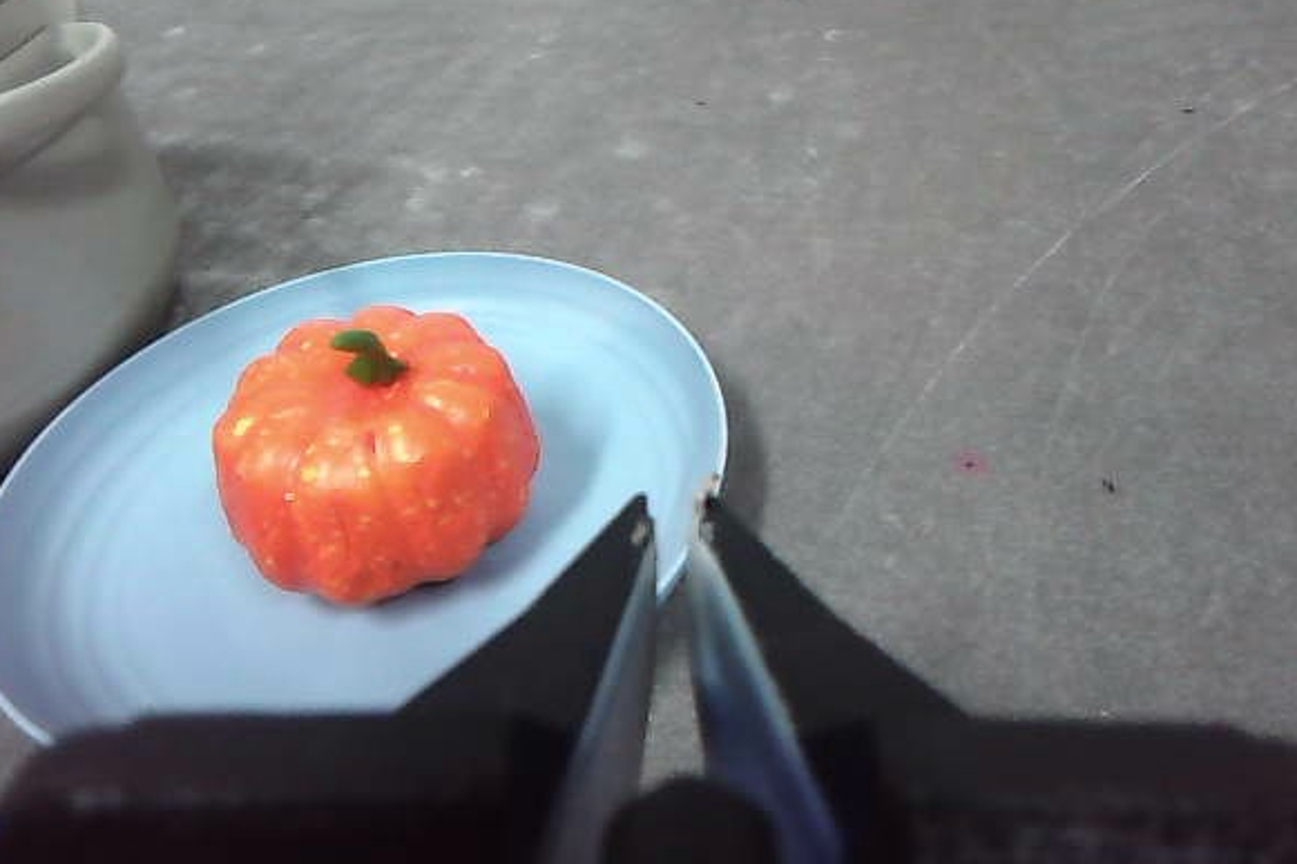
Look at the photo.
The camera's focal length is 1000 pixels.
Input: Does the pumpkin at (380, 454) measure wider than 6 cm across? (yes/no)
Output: yes
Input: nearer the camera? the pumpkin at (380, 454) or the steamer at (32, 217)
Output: pumpkin
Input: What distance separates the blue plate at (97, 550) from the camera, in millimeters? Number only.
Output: 281
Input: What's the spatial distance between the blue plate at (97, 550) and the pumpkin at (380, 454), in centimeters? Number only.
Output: 10.7
